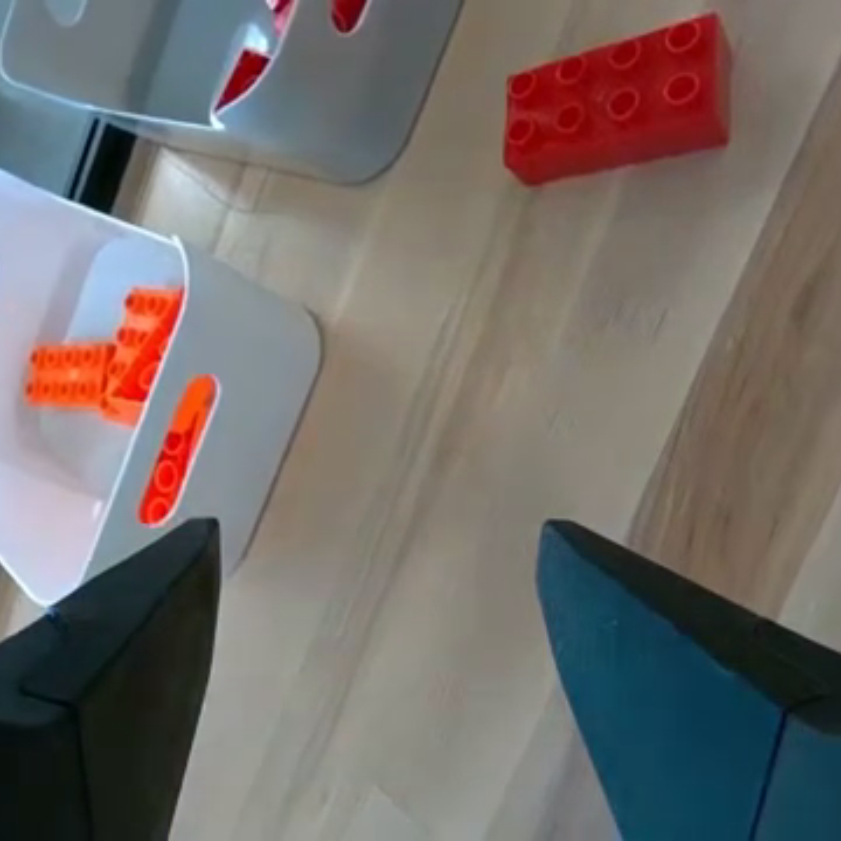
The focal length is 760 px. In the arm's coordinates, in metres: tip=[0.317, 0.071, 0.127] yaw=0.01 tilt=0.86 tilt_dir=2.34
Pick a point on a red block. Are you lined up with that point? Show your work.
Red block: at (622, 106)
Where the gripper would land, going straight down: (664, 581)
Gap right in the picture ≈ 0.008 m (as if seen from straight overhead; perspective puts the point's pixel left of the landing spot)
Gap up in the picture ≈ 0.136 m
Picture right, in the arm's axes = (cos(yaw), sin(yaw)) = (cos(0.01), sin(0.01)) = (1.000, 0.010)
Picture up, in the arm's axes = (-sin(yaw), cos(yaw)) = (-0.010, 1.000)
Move = gap right × picture right + gap up × picture up = 0.008 × (1.000, 0.010) + 0.136 × (-0.010, 1.000) = (0.007, 0.136) m
Target = tip + move = (0.317, 0.071) + (0.007, 0.136) = (0.324, 0.207) m
Length of the move = √(0.007² + 0.136²) = 0.136 m
Lined up (within 0.02 m)? 0.136 ≥ 0.02, so no
